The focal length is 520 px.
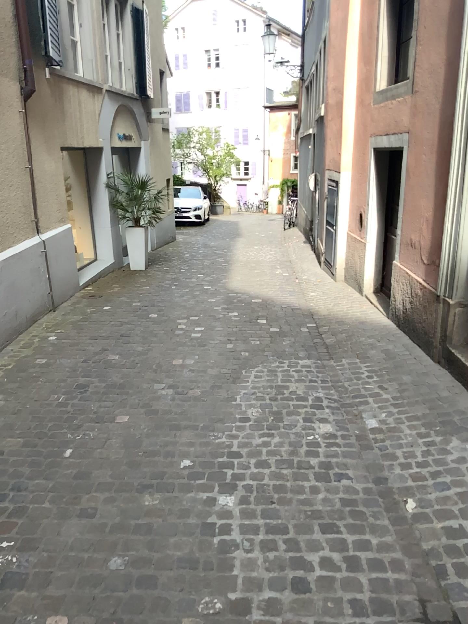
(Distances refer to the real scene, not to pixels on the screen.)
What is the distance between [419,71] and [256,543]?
3.50m

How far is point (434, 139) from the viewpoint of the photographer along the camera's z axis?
3.84 m

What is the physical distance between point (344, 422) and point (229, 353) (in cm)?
147

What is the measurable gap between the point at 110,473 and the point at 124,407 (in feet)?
2.58

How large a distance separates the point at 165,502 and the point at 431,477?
4.36ft

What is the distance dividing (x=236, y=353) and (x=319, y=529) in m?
2.29

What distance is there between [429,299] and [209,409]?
6.18 ft

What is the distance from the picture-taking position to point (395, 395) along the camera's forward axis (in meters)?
3.53

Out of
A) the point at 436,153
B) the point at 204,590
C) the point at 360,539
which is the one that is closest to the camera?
the point at 204,590

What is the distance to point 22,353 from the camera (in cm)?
439

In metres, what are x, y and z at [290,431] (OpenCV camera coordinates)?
(0.35, 0.76, 3.13)

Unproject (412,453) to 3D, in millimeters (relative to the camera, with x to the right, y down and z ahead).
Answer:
(978, 810, 2826)

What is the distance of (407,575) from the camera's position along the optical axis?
6.59ft

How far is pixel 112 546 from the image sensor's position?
217 cm

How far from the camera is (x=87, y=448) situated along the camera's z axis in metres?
2.92

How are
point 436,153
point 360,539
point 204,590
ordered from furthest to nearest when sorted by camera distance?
point 436,153, point 360,539, point 204,590

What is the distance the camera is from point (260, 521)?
2324 millimetres

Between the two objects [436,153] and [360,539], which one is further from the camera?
[436,153]

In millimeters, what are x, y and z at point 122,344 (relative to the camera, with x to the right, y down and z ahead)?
(-1005, 349, 4680)

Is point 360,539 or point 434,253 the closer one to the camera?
point 360,539

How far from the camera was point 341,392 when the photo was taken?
3650 millimetres

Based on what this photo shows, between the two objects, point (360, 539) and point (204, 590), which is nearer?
point (204, 590)

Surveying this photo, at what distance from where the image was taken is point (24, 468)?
2732 mm
